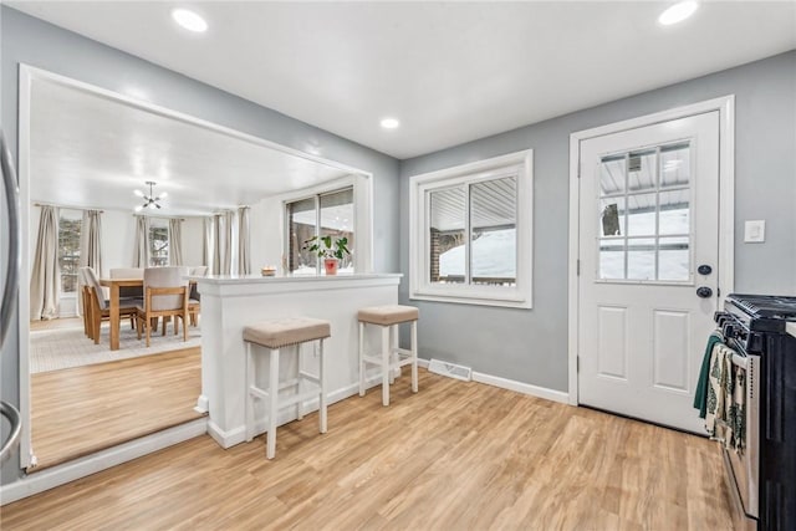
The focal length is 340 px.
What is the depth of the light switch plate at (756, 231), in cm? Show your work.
Edges: (754, 220), (754, 243)
Physical size ≈ 13.6 cm
Size in pixels = 243 − 220 = 23 px
Distance from the camera = focal length × physical size ÷ size in pixels = 340 × 13.6 ÷ 23 = 201.0 cm
